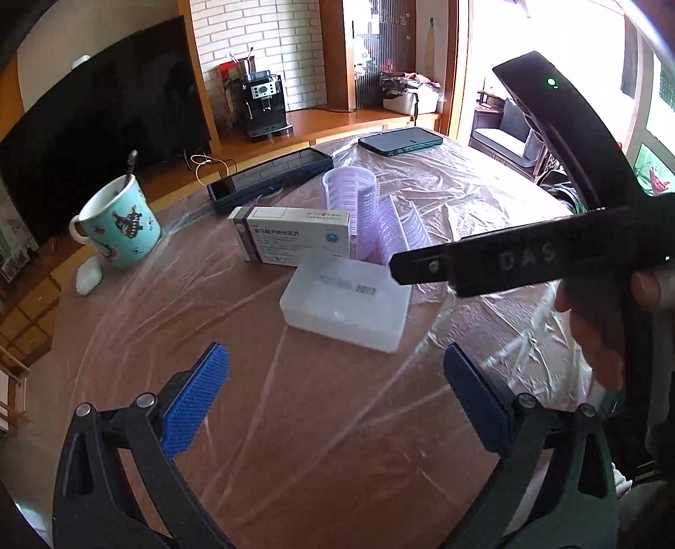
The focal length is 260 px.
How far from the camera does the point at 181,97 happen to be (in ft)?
2.728

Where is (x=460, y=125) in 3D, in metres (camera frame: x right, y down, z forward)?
(0.868, -1.052, 1.438)

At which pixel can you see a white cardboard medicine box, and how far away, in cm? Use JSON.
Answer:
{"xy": [295, 240], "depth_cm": 18.7}

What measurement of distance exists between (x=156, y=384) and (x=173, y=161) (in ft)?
4.376

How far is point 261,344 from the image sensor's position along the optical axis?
170 mm

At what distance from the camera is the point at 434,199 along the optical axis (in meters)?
0.267

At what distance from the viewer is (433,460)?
11.5 centimetres

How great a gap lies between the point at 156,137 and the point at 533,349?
1.468 metres

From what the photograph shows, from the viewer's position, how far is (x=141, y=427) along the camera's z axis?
4.9 centimetres

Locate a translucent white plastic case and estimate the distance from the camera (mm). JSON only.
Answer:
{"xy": [346, 310], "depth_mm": 157}

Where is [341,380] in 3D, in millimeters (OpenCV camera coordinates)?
(3, 64, 153)

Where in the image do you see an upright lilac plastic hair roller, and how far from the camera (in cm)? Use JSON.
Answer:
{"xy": [350, 197], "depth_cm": 16.8}

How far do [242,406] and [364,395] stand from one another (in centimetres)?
7.7

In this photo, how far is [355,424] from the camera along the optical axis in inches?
5.29

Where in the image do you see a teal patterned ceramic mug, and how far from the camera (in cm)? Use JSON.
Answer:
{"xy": [120, 223], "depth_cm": 19.3}

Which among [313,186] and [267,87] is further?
[267,87]

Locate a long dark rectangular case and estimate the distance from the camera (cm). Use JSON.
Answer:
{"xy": [269, 179], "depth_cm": 27.9}

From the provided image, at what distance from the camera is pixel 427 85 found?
3.935 ft

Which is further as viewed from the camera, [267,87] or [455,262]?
[267,87]

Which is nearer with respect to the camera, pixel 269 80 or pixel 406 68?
pixel 269 80

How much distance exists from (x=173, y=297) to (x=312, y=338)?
0.439ft

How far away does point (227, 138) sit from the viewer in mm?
1225

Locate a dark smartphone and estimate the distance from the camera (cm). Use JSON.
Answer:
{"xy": [400, 140], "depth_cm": 36.6}
